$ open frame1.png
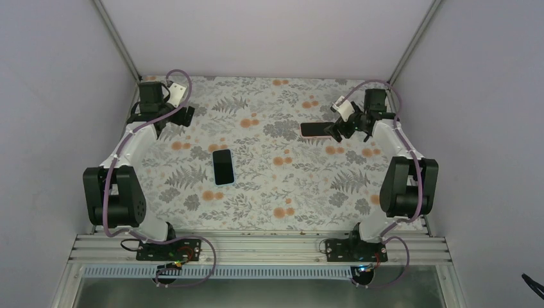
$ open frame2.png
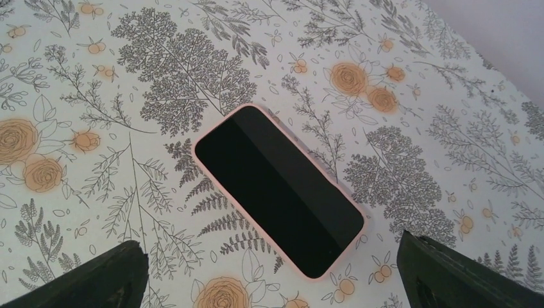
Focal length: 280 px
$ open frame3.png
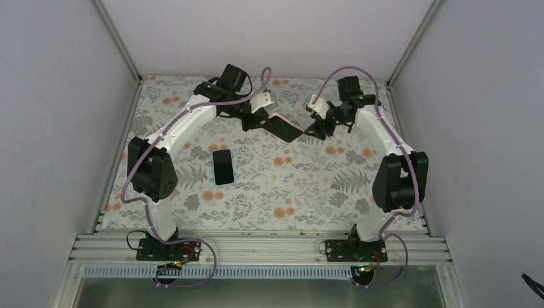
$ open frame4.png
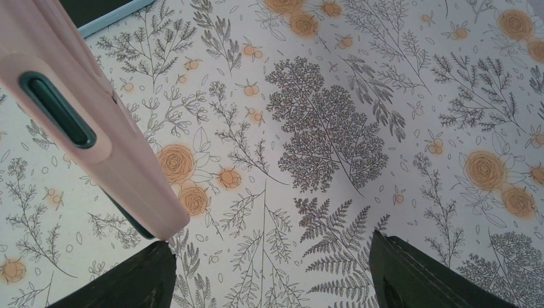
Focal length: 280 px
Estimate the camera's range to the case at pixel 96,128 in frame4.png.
The depth is 67mm.
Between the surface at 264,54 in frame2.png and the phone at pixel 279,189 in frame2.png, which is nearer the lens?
the phone at pixel 279,189 in frame2.png
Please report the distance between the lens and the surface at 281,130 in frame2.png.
245mm or so.
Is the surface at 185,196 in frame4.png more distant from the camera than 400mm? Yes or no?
no
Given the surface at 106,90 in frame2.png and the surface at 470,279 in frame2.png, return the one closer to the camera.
the surface at 470,279 in frame2.png
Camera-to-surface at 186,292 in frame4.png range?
About 238mm.
